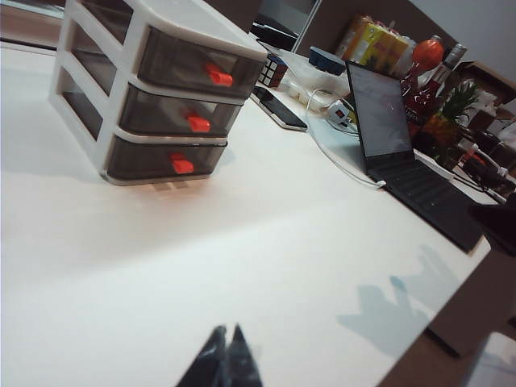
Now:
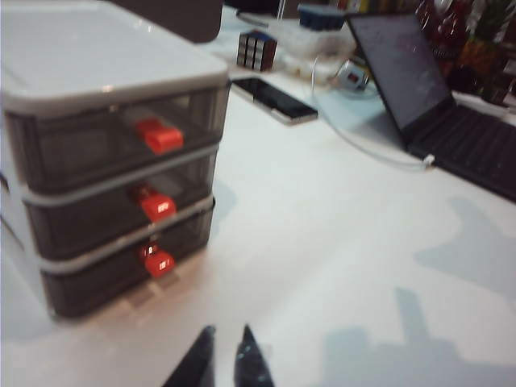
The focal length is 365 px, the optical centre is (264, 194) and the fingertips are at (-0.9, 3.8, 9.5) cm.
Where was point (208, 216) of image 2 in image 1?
[219, 152]
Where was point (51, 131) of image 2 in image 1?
[165, 43]
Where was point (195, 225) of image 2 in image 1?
[207, 156]
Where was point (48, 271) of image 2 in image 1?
[118, 136]
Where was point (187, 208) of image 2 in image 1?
[210, 138]
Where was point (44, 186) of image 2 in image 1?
[146, 77]
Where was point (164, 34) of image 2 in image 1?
[227, 22]
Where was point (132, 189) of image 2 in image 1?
[185, 108]
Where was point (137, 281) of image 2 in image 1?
[161, 176]
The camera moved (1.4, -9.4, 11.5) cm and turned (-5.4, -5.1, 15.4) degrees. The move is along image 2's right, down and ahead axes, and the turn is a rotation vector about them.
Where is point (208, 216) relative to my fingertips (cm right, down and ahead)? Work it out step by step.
In image 1: (219, 152)
Lens distortion: small
With the camera's turn undone = (219, 152) rotated by (5.4, 5.1, -15.4) degrees = (237, 127)
Shift in y = 127 − 216 = -89 px
Pixels from centre = 127 − 194 = -67 px
Depth = (focal length × move down − pixels from centre × move ahead) ÷ shift = (365 × (-9.4) − (-67) × 11.5) ÷ (-89) = (-3431 − (-770.5)) ÷ (-89) = -2660.5 ÷ (-89) = 29.9 cm
Right of the camera = (x − centre x) × depth ÷ focal length = (208 − 264) × 29.9 ÷ 365 = -4.6 cm
Down from the camera = (y − centre y) × depth ÷ focal length = (216 − 194) × 29.9 ÷ 365 = 1.8 cm
From the fingertips = (right, down, depth) − fingertips = (-4.6, 1.8, 29.9) − (-0.9, 3.8, 9.5) = (-3.7, -2.0, 20.4) cm
Would closing now pinch that exact spot? no
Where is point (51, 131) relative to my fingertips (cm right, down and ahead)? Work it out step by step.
In image 1: (165, 43)
Lens distortion: small
With the camera's turn undone = (165, 43) rotated by (5.4, 5.1, -15.4) degrees = (154, 34)
Shift in x = 154 − 51 = 103 px
Pixels from centre = 154 − 264 = -110 px
Depth = (focal length × move right − pixels from centre × move ahead) ÷ shift = (365 × 1.4 − (-110) × 11.5) ÷ 103 = (511 − (-1265)) ÷ 103 = 1776 ÷ 103 = 17.2 cm
Right of the camera = (x − centre x) × depth ÷ focal length = (51 − 264) × 17.2 ÷ 365 = -10.0 cm
Down from the camera = (y − centre y) × depth ÷ focal length = (131 − 194) × 17.2 ÷ 365 = -3.0 cm
From the fingertips = (right, down, depth) − fingertips = (-10.0, -3.0, 17.2) − (-0.9, 3.8, 9.5) = (-9.1, -6.8, 7.7) cm
Would closing now pinch that exact spot? no
